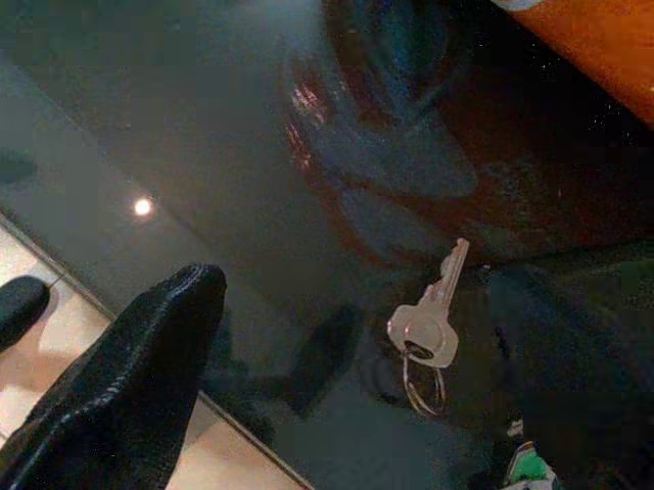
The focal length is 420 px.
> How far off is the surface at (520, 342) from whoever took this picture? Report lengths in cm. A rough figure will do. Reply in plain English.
Maybe 9 centimeters.
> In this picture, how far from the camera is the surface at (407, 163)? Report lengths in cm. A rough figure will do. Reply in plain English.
Roughly 18 centimeters.
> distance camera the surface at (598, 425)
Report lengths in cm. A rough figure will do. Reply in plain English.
Around 6 centimeters.
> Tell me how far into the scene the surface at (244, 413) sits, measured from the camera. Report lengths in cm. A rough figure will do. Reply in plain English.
It's roughly 14 centimeters from the lens.
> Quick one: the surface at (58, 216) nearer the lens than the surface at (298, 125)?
Yep.
